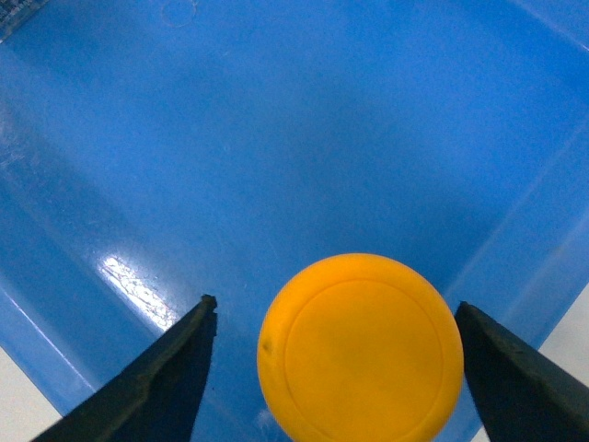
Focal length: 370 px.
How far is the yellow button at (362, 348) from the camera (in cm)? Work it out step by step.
Real span: about 4.1 cm
Endpoints: (258, 348), (461, 348)
Span in pixels = 461 - 258 = 203 px
Distance from the camera = focal length * real span / span in pixels = 370 * 4.1 / 203 = 7.5 cm
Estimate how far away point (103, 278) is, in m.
0.15
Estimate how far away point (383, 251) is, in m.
0.15
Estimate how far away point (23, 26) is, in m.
0.18
